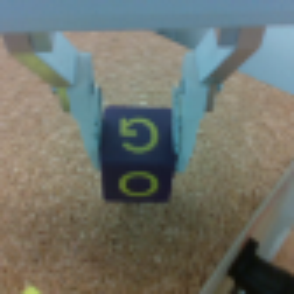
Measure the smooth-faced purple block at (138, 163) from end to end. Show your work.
True size ≈ 5.0 cm
Endpoints: (138, 110), (138, 201)
Size in pixels = 201 - 110 = 91 px
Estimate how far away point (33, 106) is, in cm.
29.3
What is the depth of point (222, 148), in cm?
26.0
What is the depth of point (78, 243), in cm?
21.6
